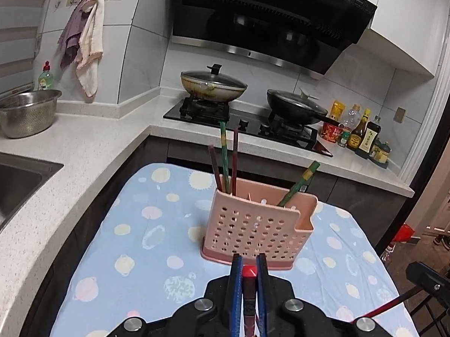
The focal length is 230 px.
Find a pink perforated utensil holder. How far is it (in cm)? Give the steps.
Location: (243, 226)
Opposite edges: (209, 215), (308, 238)
Apparent span = √((308 − 209)² + (238 − 215)²) = 102 px
Physical span ≈ 17.9 cm
Depth = focal length × physical span ÷ apparent span = 230 × 17.9 ÷ 102 = 40.4 cm
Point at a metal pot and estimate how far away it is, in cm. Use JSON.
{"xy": [206, 85], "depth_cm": 86.8}
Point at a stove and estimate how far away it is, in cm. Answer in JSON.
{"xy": [193, 111], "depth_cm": 96.1}
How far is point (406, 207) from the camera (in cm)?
111.8
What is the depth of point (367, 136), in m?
1.183
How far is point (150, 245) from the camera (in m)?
0.388
